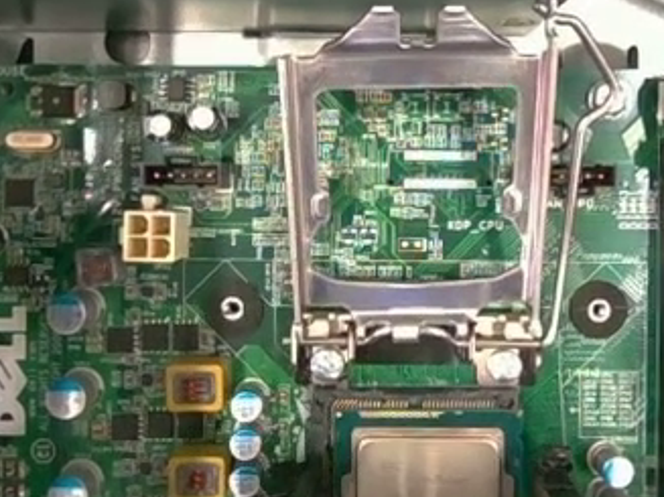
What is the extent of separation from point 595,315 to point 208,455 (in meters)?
0.083

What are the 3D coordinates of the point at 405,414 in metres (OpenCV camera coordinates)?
(0.015, 0.033, 0.162)

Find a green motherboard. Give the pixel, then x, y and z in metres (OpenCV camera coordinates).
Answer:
(35,291), at (-0.061, 0.008, 0.170)

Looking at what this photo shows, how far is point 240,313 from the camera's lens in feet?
0.549

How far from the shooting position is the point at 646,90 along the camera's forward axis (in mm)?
161

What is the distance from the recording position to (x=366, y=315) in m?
0.162

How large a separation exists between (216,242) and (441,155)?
5.0cm

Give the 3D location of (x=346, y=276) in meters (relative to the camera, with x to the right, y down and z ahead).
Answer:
(0.003, 0.006, 0.166)

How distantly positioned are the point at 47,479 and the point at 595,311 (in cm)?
11.8

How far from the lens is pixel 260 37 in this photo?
16.9 centimetres

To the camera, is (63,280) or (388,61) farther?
(63,280)

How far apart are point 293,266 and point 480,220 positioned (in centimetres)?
4.0

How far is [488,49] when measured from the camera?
5.29 inches

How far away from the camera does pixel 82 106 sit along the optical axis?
16.6 centimetres

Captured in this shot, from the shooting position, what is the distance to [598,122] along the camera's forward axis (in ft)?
0.531

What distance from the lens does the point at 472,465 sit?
16.0cm

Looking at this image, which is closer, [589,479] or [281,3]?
[281,3]
